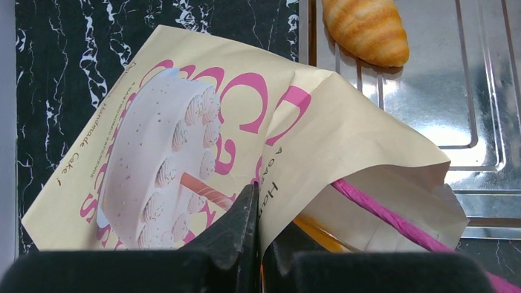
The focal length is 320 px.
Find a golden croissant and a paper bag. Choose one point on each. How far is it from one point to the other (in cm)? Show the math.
Golden croissant: at (362, 18), depth ~ 31.6 cm
Paper bag: at (219, 117), depth ~ 16.3 cm
Difference in the image plane ~ 16.7 cm
Depth difference = 31.6 - 16.3 = 15.3 cm
Total distance = sqrt(difference in the image plane**2 + depth difference**2) = sqrt(16.7**2 + 15.3**2) = 22.6 cm
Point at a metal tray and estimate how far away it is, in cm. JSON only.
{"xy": [482, 91], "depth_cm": 32.0}
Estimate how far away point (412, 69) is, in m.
0.338
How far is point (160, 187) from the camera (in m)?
0.177
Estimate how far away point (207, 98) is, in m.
0.172
